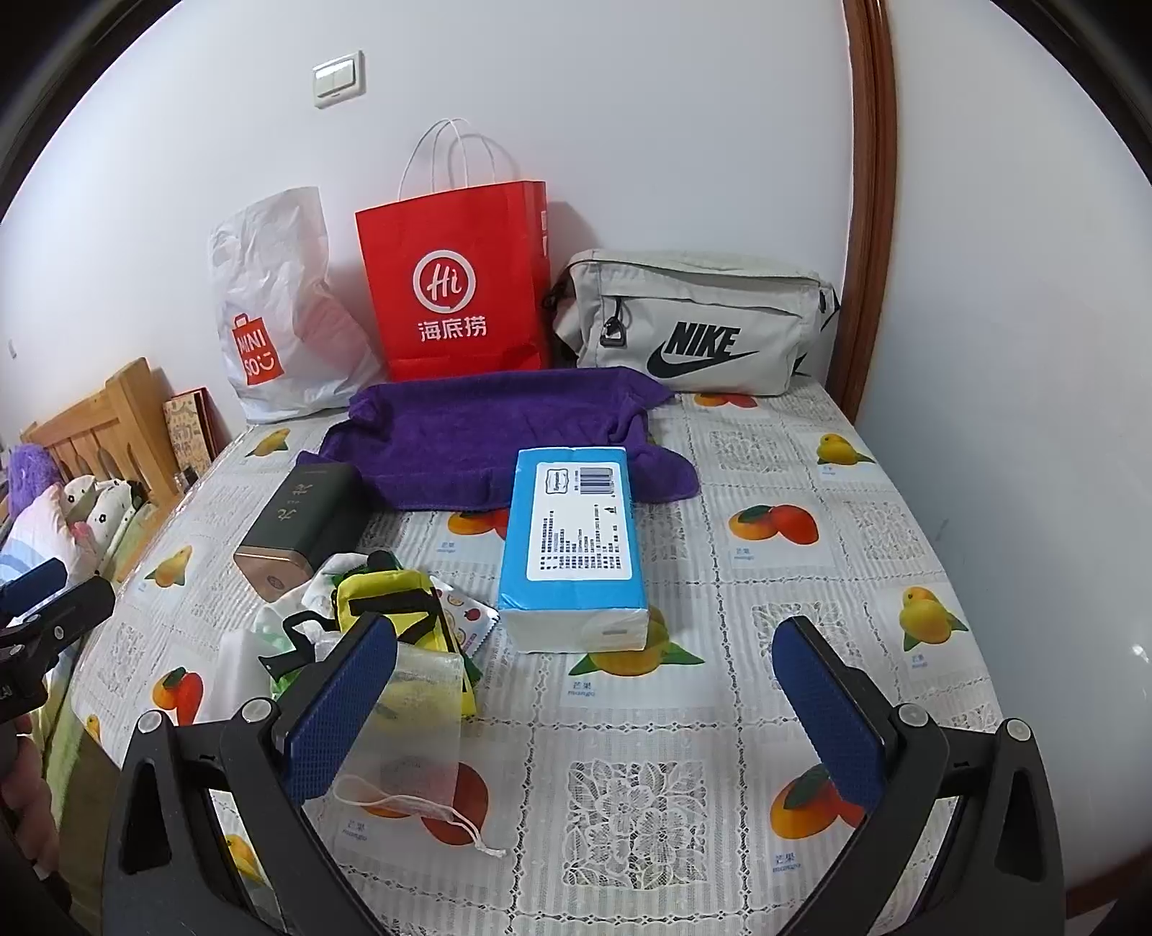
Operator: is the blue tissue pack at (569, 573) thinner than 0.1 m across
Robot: yes
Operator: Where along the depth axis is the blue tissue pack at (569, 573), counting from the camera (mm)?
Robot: About 266 mm from the camera.
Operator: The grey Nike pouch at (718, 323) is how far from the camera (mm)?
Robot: I'd say 502 mm.
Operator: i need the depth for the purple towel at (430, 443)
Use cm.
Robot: Somewhere near 48.0 cm.
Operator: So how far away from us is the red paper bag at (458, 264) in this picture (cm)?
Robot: Around 48.0 cm.
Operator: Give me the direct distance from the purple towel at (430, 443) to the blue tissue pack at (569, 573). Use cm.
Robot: Roughly 29.0 cm in a straight line.
